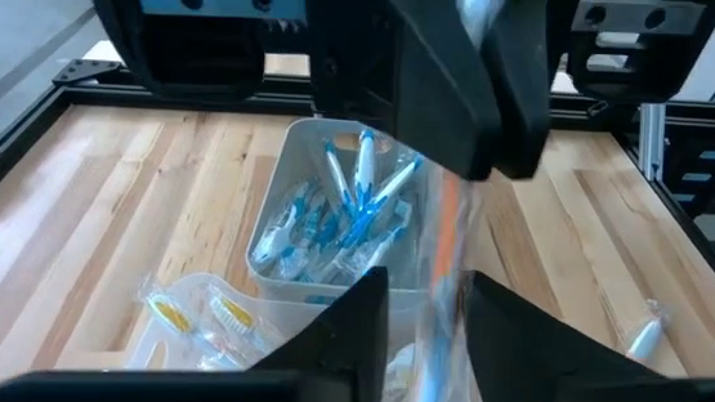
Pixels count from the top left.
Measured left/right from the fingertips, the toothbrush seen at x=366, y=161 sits 3.4 cm to the left.
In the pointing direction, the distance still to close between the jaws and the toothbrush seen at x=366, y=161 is 29.5 cm.
